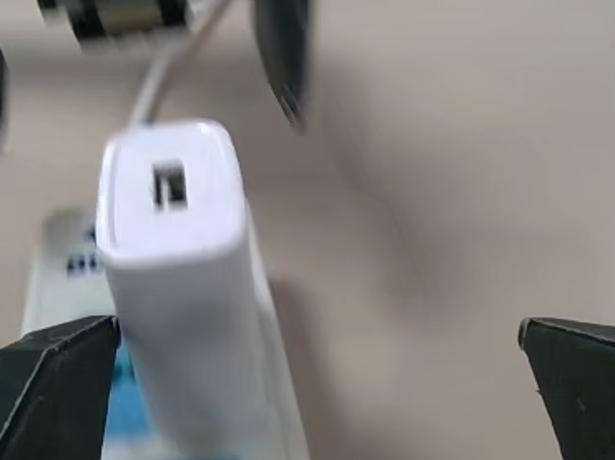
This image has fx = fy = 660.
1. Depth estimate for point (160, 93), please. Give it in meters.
0.288 meters
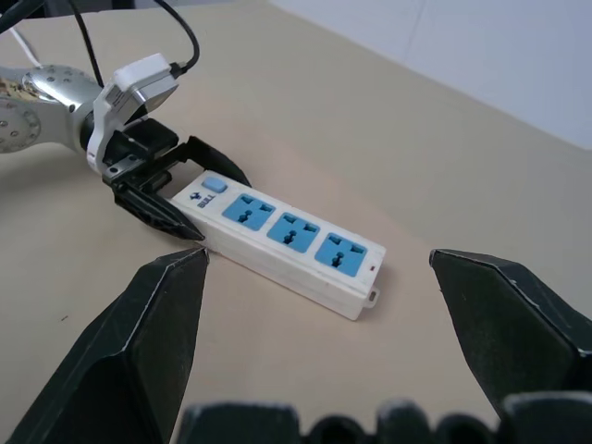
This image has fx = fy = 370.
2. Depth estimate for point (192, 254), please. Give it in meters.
0.093 meters
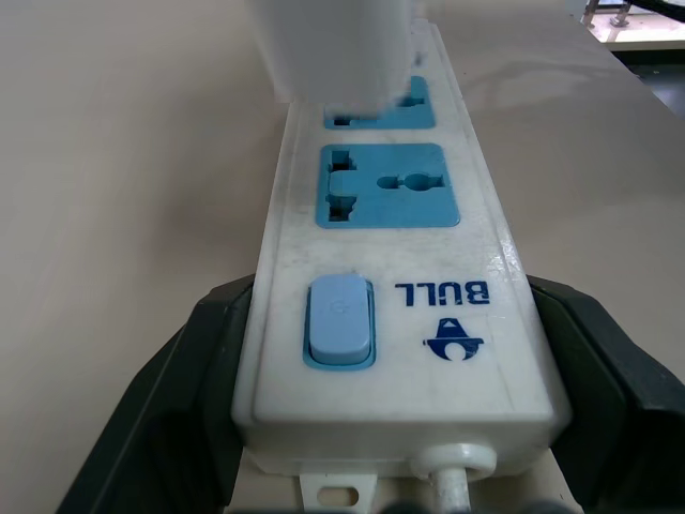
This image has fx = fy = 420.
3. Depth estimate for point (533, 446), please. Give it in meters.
0.074 meters
